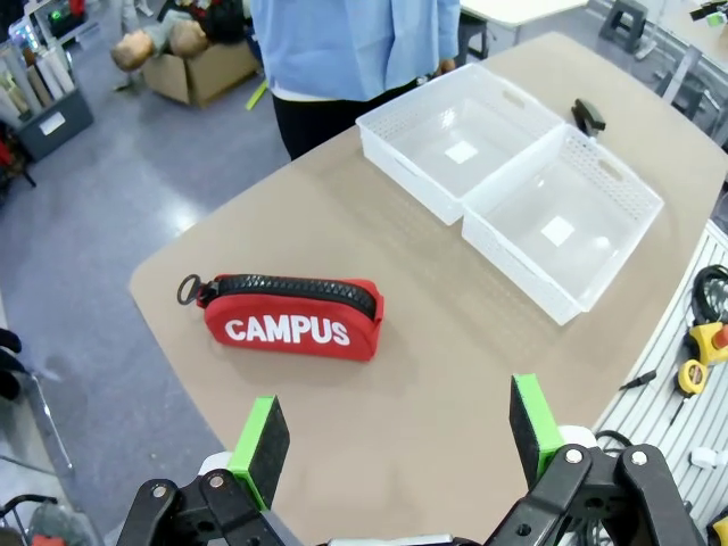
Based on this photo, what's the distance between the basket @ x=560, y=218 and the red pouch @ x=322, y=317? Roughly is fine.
The Euclidean distance from the basket @ x=560, y=218 to the red pouch @ x=322, y=317 measures 41 cm.
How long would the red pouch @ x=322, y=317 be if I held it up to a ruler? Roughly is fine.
The actual length of the red pouch @ x=322, y=317 is close to 20 cm.
